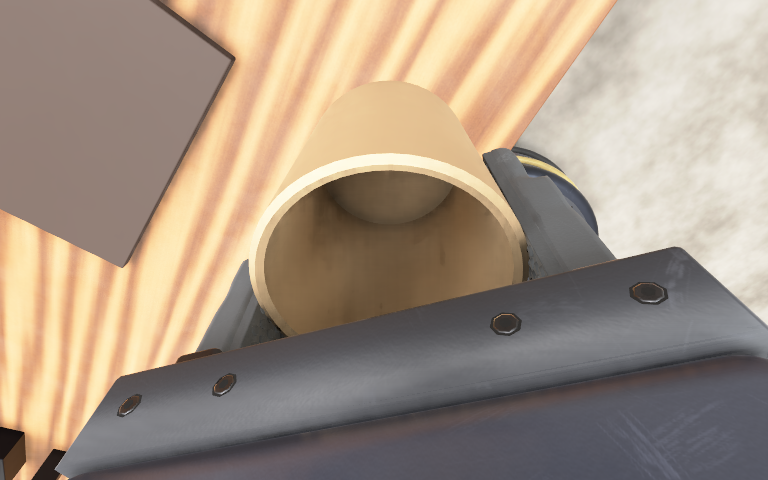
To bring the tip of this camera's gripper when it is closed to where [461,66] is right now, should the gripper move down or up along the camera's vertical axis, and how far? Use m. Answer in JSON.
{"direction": "up", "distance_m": 0.144}

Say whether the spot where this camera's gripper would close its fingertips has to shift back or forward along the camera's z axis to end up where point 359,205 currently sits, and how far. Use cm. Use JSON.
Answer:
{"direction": "forward", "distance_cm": 3.3}

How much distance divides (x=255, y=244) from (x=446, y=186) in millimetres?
108

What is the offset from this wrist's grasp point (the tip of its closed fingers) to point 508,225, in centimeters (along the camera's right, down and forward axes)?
(2.7, 1.1, -6.2)

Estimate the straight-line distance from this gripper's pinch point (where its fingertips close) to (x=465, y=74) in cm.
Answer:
25.4

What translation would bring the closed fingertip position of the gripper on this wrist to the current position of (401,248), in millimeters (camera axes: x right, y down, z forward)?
(5, 19, 21)

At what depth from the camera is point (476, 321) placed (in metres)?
0.062

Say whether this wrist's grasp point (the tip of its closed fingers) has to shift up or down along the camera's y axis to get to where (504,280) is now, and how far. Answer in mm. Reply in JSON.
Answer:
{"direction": "down", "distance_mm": 26}

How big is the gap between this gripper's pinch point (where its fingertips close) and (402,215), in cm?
3.6

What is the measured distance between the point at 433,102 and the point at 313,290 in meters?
0.081

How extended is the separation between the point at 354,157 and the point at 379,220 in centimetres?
10.7

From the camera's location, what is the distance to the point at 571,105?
1100 mm

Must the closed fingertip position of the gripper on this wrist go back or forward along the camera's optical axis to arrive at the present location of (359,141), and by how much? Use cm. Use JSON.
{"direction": "back", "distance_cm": 6.1}

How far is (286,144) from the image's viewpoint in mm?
395

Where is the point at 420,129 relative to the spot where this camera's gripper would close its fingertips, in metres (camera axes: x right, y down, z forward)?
(0.006, -0.015, -0.052)

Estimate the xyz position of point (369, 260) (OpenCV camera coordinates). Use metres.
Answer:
(-0.006, 0.009, 0.168)

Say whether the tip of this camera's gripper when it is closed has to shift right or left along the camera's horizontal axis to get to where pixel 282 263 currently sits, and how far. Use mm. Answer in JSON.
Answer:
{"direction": "left", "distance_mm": 35}

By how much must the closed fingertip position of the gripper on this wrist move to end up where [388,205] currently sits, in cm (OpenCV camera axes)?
(-0.1, -0.2, 3.2)

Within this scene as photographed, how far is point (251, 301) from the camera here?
0.113 meters

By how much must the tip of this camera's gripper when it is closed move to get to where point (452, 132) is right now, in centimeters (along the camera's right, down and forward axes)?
(1.7, -1.7, -4.1)
